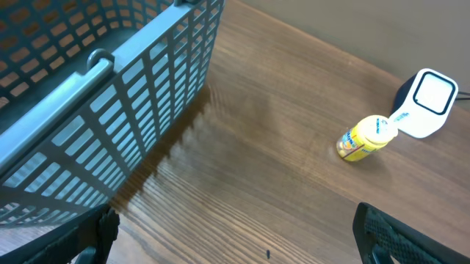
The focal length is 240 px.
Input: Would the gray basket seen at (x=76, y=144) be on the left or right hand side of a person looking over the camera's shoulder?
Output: Left.
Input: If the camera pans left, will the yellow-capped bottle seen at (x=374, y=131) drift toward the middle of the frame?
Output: No.
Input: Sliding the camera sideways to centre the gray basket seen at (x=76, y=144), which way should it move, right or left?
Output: Left.
